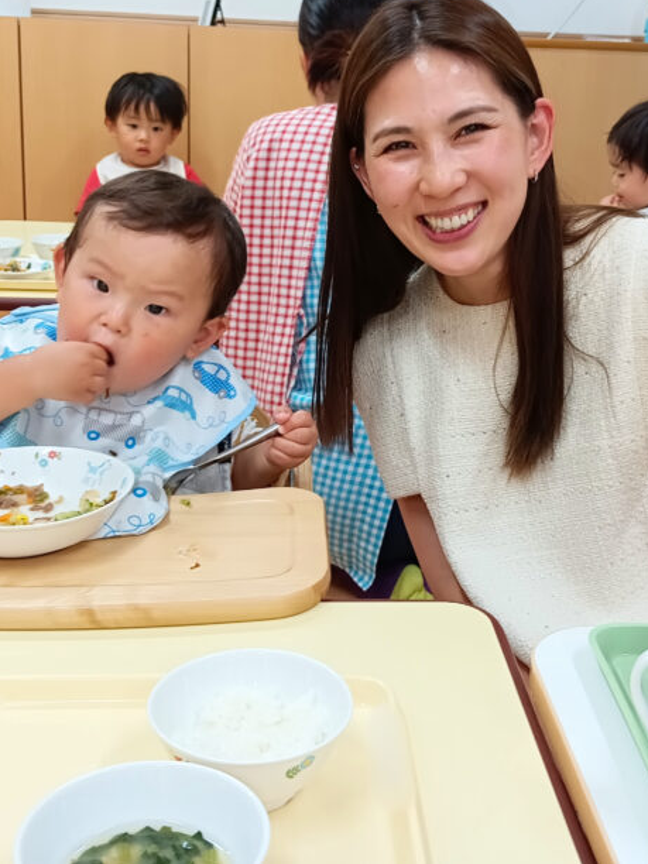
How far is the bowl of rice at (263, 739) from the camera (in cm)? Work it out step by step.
Endpoints: (169, 671), (320, 756)
Actual size ≈ 12.1 cm
Size in the image = √((320 − 169)² + (756 − 671)²) = 173 px
Focal length ≈ 1060 px
Distance = focal length × actual size / size in the image = 1060 × 12.1 / 173 = 74.1 cm
